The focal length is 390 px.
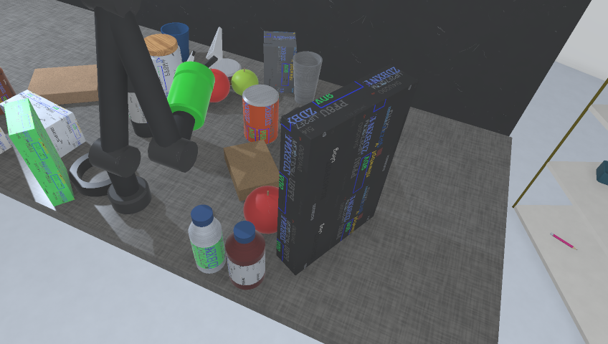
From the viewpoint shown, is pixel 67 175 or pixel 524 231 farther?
pixel 524 231

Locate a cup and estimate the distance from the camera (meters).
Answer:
(306, 76), 0.877 meters

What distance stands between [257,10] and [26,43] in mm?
631

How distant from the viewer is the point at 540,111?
7.304ft

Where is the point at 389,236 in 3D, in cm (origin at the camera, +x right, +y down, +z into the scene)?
(15.4, 11.7, 69.2)

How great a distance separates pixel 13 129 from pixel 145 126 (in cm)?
25.2

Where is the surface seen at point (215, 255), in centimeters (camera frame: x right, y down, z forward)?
(-13.5, 12.7, 58.7)

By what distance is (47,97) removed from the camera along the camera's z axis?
85.9 centimetres

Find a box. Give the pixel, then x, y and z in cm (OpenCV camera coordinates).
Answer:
(38,150), at (-41.5, -3.3, 60.2)

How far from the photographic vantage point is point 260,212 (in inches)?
24.64

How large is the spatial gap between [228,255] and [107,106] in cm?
28.2

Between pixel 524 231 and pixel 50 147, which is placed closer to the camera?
pixel 50 147

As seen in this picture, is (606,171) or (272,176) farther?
(606,171)

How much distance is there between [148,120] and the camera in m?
0.573

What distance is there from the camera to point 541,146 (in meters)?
2.006

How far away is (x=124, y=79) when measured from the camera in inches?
22.11

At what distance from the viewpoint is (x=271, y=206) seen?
62.8cm

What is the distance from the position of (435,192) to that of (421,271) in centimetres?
19.1

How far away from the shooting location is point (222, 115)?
89.3 cm

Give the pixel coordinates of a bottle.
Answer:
(206, 240)
